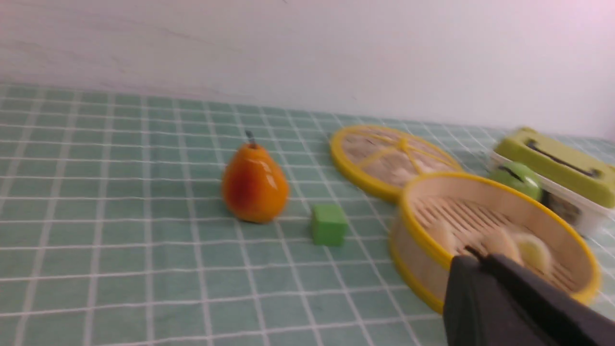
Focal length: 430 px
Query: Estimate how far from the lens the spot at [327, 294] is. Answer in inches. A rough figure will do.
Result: I'd estimate 18 inches.
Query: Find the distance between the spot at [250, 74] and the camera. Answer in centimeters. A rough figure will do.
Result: It's 77 centimeters away.
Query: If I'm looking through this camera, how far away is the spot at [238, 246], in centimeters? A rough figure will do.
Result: Around 48 centimeters.
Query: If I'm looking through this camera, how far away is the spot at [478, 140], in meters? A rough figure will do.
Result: It's about 0.91 meters away.
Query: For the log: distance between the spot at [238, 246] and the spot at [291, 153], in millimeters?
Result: Best guess: 238 millimeters.
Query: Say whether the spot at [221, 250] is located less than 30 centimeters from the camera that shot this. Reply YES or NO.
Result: NO.
